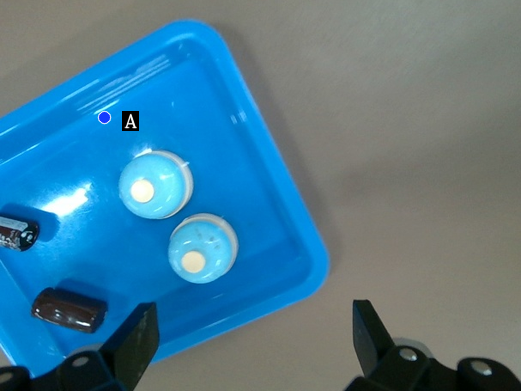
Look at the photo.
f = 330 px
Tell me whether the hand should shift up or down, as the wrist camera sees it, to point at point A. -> up
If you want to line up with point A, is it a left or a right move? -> left
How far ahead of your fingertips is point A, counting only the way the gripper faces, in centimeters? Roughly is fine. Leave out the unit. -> 16
